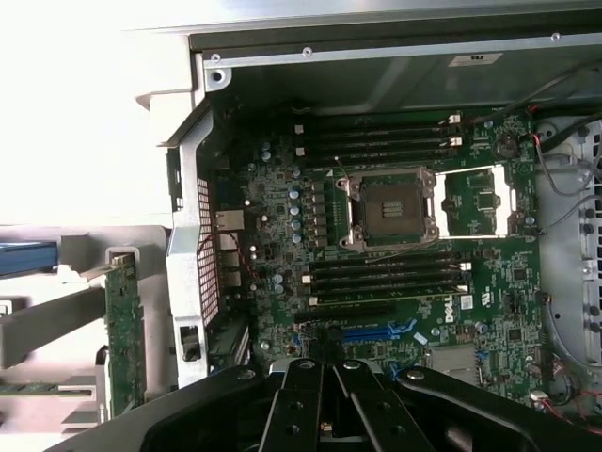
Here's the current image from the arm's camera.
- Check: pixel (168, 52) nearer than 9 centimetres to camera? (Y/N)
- N.
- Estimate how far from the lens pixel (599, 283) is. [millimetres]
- 364 millimetres.
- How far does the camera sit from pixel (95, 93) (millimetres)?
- 364 millimetres.
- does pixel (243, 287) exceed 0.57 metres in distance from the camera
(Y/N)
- N.
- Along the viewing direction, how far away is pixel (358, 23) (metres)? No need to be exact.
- 0.20 metres.
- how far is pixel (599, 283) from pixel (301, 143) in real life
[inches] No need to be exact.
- 13 inches.
